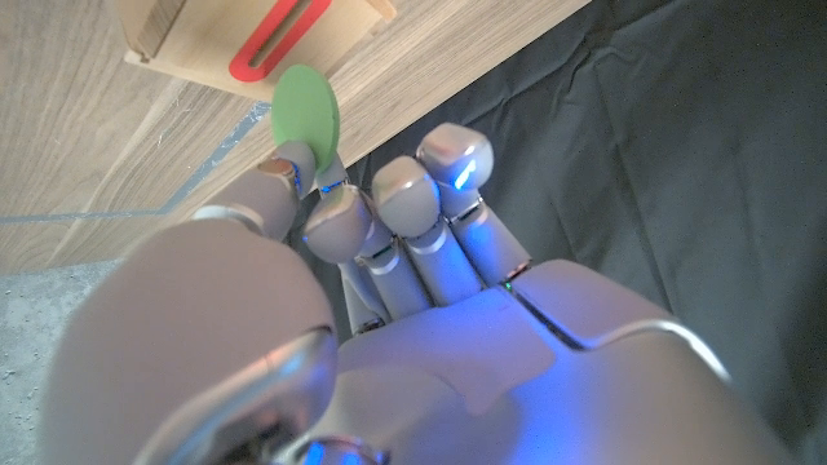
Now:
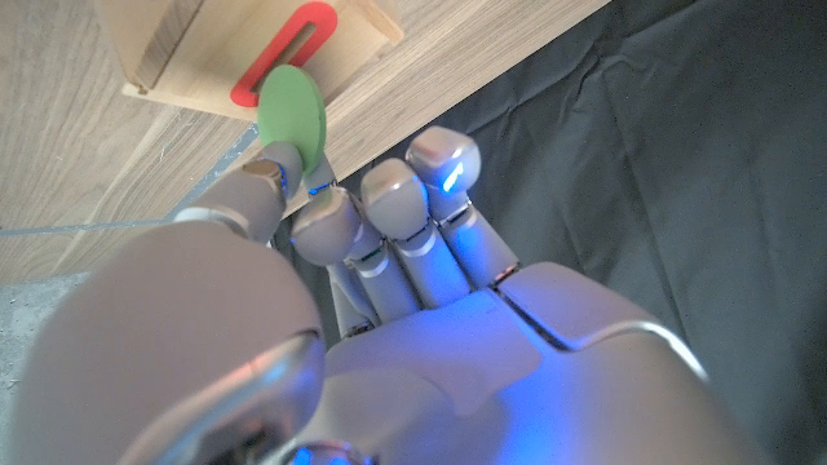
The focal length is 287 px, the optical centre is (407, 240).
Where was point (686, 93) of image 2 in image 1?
[674, 84]
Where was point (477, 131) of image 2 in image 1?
[473, 122]
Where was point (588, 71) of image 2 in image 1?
[580, 63]
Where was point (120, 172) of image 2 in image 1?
[118, 159]
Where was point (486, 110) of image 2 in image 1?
[480, 102]
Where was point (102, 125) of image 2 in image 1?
[101, 109]
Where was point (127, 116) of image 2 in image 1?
[125, 100]
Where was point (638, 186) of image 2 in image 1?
[629, 175]
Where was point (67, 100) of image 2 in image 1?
[67, 81]
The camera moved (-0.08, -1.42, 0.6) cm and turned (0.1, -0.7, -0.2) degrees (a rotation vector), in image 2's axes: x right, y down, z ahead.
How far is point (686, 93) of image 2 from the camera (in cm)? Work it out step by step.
Same point in image 1: (674, 84)
Lens distortion: small, but non-square pixels can throw off triangulation
Estimated depth ≈ 35.8 cm
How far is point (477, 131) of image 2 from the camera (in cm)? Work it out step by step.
Same point in image 1: (473, 122)
Lens distortion: small, but non-square pixels can throw off triangulation
Estimated depth ≈ 48.3 cm
